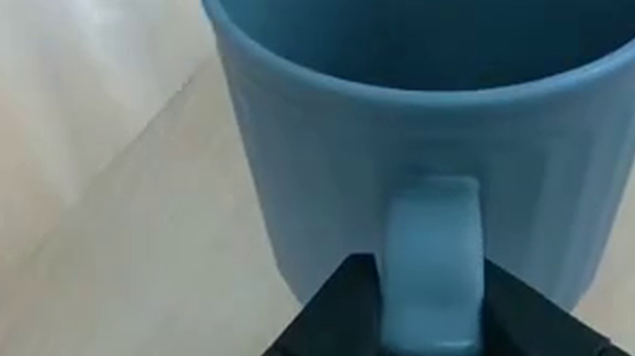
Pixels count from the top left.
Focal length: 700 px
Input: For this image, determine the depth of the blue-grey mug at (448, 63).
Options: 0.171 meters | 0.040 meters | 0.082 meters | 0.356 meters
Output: 0.171 meters
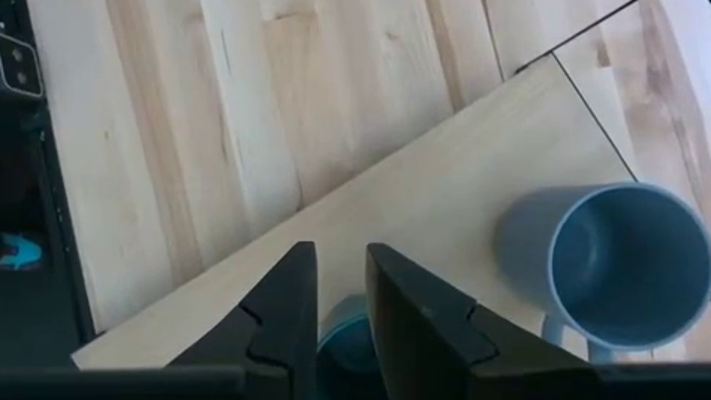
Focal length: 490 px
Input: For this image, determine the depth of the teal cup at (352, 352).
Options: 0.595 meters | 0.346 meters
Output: 0.346 meters
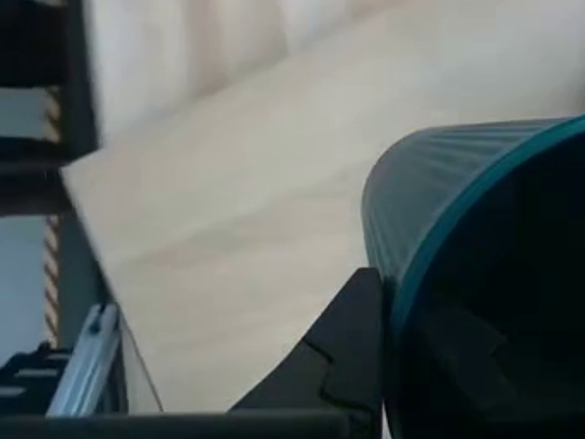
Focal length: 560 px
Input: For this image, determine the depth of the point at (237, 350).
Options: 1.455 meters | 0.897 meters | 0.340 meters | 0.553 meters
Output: 0.340 meters
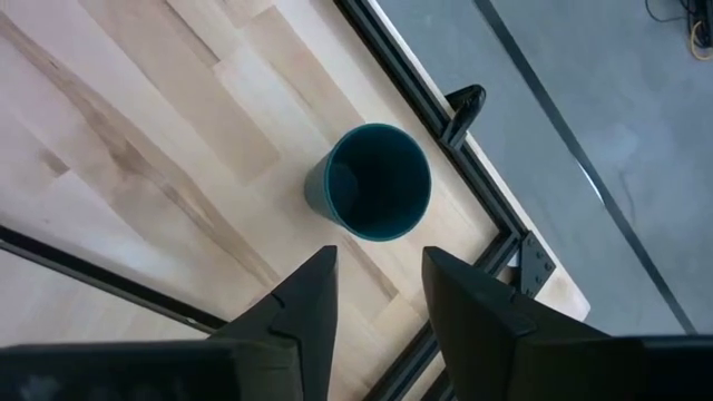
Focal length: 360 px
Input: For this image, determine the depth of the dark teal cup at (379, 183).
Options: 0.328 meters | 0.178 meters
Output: 0.328 meters
